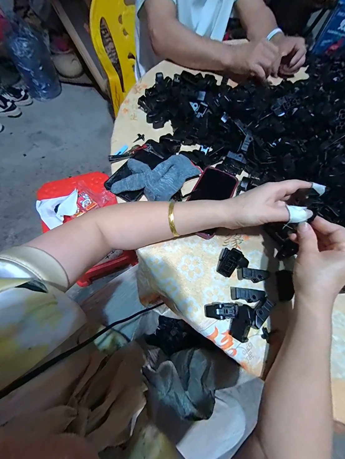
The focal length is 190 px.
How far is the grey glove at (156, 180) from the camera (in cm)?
37.4
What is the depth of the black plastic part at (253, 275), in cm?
31.6
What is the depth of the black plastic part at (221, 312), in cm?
29.1
